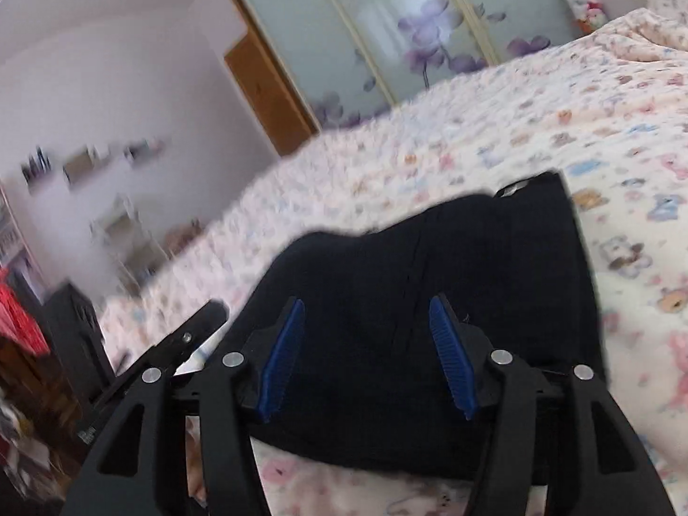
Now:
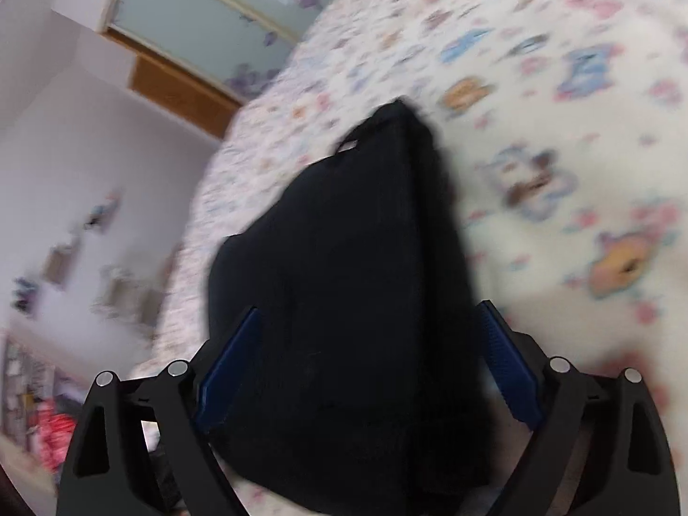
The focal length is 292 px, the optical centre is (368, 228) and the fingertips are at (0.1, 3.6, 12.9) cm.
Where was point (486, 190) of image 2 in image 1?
[600, 257]
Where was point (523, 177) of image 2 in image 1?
[623, 254]
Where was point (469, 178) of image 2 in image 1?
[589, 248]
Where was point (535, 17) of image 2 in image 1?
[639, 166]
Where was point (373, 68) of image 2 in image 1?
[504, 154]
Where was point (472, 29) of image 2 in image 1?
[594, 159]
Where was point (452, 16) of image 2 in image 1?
[577, 141]
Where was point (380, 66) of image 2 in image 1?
[512, 155]
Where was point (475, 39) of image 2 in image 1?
[596, 166]
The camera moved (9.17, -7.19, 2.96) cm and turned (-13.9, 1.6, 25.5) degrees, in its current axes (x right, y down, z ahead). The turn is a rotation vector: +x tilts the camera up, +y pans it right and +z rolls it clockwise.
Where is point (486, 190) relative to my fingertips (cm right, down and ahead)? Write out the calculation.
Same point in image 1: (600, 257)
Lens distortion: too large to triangulate
Depth ≈ 12.5 cm
Right of the camera ≈ 5.4 cm
Down from the camera ≈ -1.7 cm
From the fingertips = (right, down, depth) - fingertips = (5.4, -1.7, 12.5) - (0.1, 3.6, 12.9) = (5.3, -5.3, -0.4) cm
Between the fingers? no
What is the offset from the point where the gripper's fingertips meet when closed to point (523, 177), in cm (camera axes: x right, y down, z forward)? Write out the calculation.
Same point in image 1: (623, 254)
Lens distortion: too large to triangulate
Depth ≈ 11.1 cm
Right of the camera ≈ 6.6 cm
Down from the camera ≈ -2.2 cm
From the fingertips = (right, down, depth) - fingertips = (6.6, -2.2, 11.1) - (0.1, 3.6, 12.9) = (6.5, -5.8, -1.8) cm
Between the fingers? no
